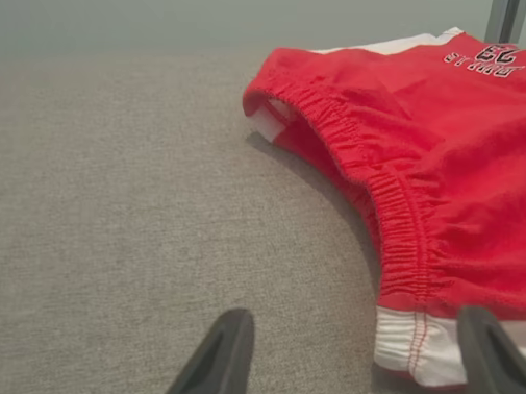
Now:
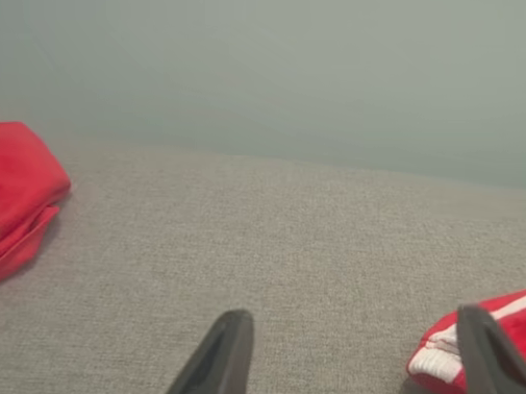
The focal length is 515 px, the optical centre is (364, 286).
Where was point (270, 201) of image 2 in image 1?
[95, 80]
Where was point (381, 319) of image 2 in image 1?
[205, 149]
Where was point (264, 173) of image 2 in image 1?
[90, 61]
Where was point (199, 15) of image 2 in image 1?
out of view
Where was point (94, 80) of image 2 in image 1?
out of view
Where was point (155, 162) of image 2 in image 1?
out of view
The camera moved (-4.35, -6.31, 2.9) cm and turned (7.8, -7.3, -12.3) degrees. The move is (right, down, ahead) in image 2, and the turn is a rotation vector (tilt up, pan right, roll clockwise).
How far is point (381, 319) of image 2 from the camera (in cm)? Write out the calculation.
Same point in image 1: (205, 149)
Lens distortion: small
Without the rotation = (205, 149) rotated by (-7.8, 7.3, 12.3) degrees = (301, 202)
Disparity in y = 202 - 319 = -117 px
Pixels from centre = 202 - 286 = -84 px
Depth = (focal length × move down - pixels from centre × move ahead) / disparity = (515 × (-6.31) - (-84) × 2.9) / (-117) = (-3249.65 - (-243.6)) / (-117) = -3006.05 / (-117) = 25.7 cm
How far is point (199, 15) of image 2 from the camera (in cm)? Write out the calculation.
Same point in image 1: out of view, so can't triangulate
Depth by eye ≈ 61.8 cm
